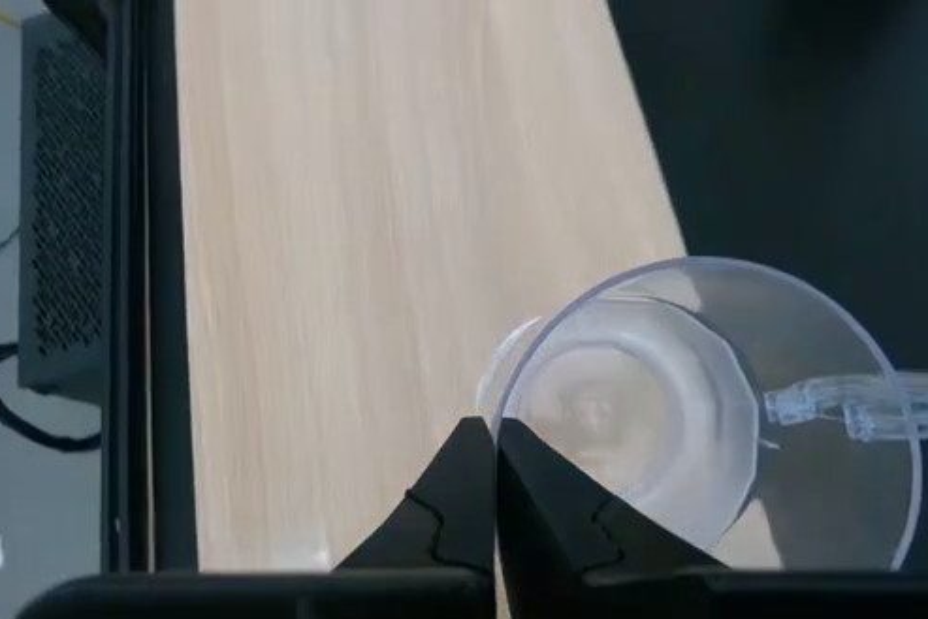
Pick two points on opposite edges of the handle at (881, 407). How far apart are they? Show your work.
Physical size ≈ 1.3 cm
Opposite edges: (881, 377), (883, 439)
Apparent size = √((883 − 881)² + (439 − 377)²) = 62 px
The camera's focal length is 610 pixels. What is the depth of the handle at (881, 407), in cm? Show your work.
Distance from the camera = focal length × physical size / apparent size = 610 × 1.3 / 62 = 12.8 cm
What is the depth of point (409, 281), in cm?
23.1
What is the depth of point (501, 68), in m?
0.25
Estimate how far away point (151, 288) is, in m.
0.42
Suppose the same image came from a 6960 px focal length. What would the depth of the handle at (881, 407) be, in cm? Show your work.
Distance from the camera = focal length × physical size / apparent size = 6960 × 1.3 / 62 = 145.9 cm
